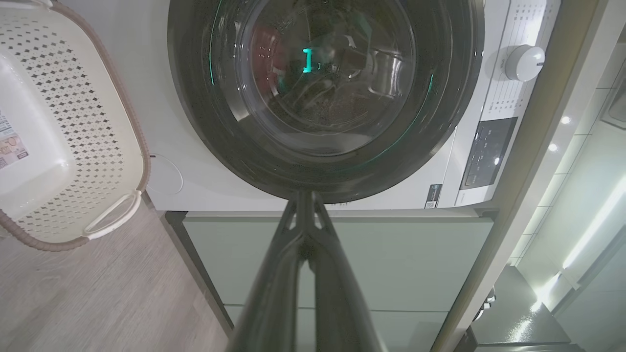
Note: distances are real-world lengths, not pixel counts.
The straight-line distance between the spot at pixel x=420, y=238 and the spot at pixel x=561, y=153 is 320 mm.
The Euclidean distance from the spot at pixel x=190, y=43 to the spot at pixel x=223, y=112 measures 115 mm.
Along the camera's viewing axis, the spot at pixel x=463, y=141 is 452 mm out.
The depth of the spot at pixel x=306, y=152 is 493 mm.
